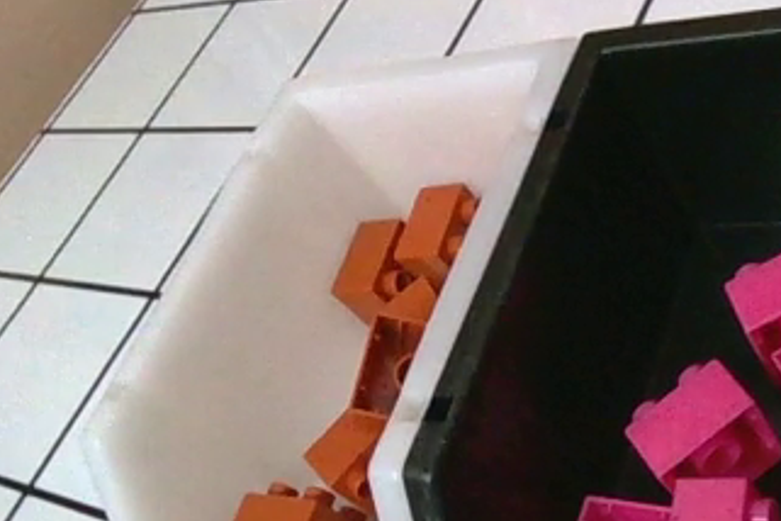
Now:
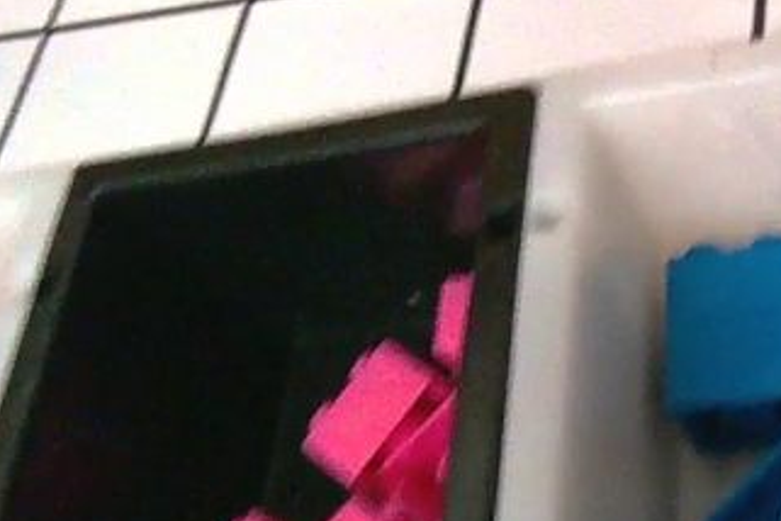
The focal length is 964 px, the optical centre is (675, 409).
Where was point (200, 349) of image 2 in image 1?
[646, 201]
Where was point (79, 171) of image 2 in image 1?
[586, 37]
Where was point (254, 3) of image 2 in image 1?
out of view
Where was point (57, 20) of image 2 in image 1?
out of view
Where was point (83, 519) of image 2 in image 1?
[559, 306]
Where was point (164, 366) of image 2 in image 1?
[623, 205]
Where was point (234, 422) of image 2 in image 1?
[656, 271]
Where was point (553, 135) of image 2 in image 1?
out of view
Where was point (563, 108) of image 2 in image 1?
out of view
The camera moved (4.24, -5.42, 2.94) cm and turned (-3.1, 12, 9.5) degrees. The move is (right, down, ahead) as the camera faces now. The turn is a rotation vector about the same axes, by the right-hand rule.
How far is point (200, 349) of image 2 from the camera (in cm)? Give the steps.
Same point in image 1: (646, 201)
Lens distortion: small
Without the rotation = (646, 201) rotated by (3.1, -12, -9.5) degrees = (398, 163)
Disparity in x = 398 - 200 = 198 px
Pixels from centre = 398 - 675 = -277 px
Depth = (focal length · move right - pixels from centre · move ahead) / disparity = (964 · 4.24 - (-277) · 2.94) / 198 = (4087.36 - (-814.38)) / 198 = 4901.74 / 198 = 24.8 cm
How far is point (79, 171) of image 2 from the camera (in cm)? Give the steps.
Same point in image 1: (586, 37)
Lens distortion: too large to triangulate
Depth by eye ≈ 22.6 cm
